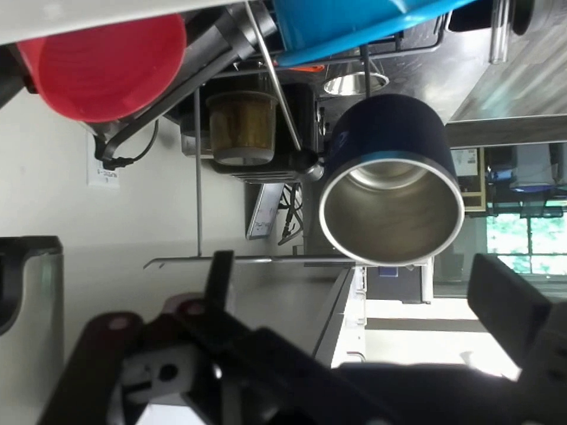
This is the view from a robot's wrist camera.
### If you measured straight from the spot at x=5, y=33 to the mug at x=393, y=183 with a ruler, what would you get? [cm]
25.4 centimetres

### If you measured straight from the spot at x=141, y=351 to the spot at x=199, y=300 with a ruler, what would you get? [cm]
2.1 centimetres

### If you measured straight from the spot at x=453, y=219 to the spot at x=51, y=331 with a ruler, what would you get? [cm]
24.2 centimetres

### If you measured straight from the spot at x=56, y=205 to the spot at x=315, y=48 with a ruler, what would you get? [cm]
43.6 centimetres

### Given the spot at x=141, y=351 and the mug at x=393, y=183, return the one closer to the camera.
It looks like the spot at x=141, y=351 is nearer.

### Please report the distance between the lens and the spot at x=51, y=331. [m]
0.225 metres from the camera.

